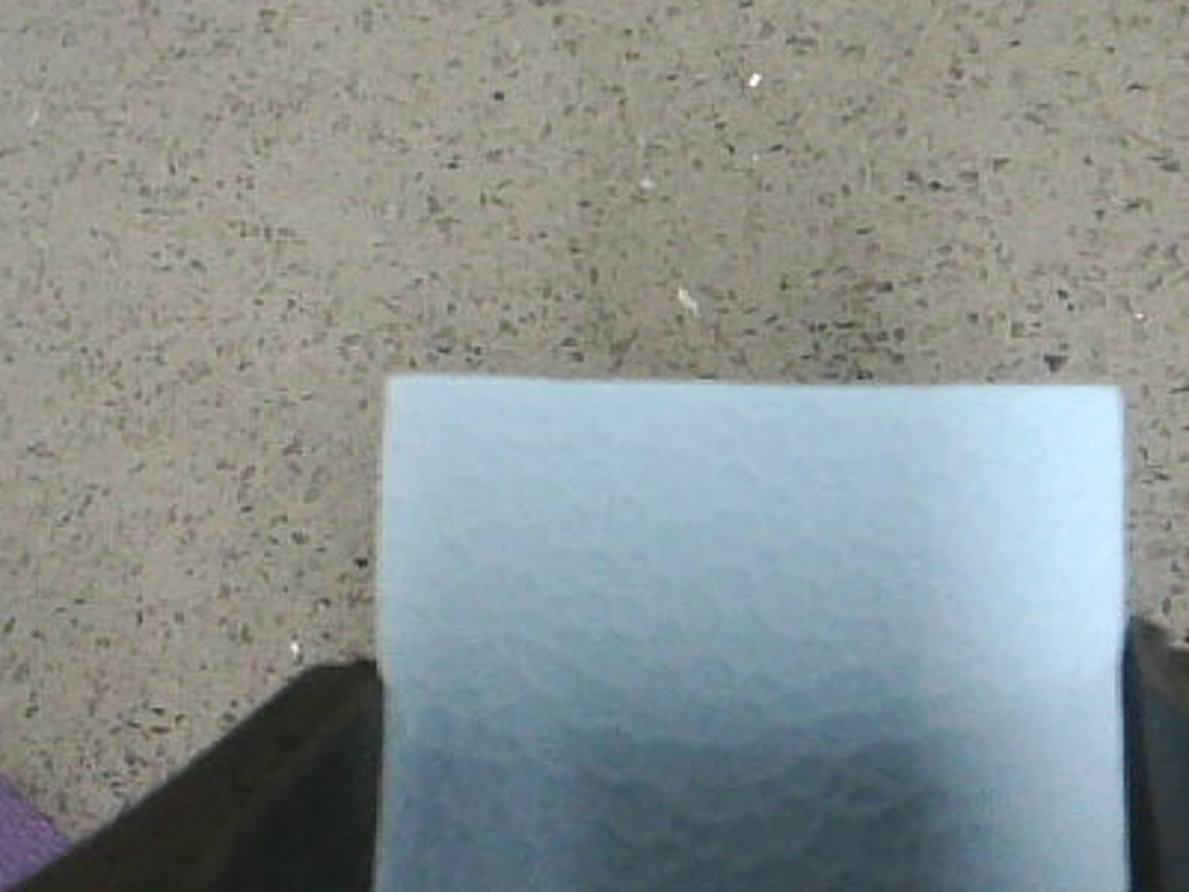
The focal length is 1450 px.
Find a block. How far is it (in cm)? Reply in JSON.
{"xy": [754, 851], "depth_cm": 10.9}
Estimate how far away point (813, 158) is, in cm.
26.2
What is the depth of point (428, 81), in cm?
28.7
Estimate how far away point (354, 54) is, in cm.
29.4
